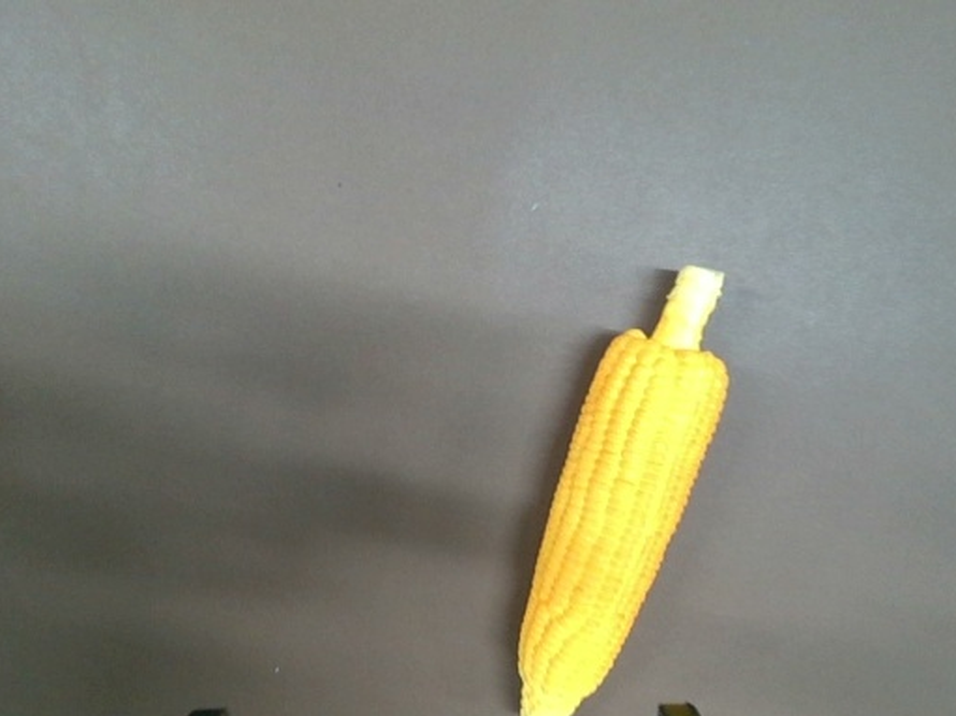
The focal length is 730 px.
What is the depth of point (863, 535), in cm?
31.0
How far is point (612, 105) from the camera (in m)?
0.28
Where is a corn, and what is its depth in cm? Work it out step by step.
Position in the image: (659, 391)
Endpoints: (559, 480), (676, 526)
Apparent size = √((676 - 559)² + (526 - 480)²) = 126 px
Real size ≈ 4.7 cm
Distance from the camera = focal length × real size / apparent size = 730 × 4.7 / 126 = 27.2 cm
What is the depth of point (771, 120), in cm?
27.6
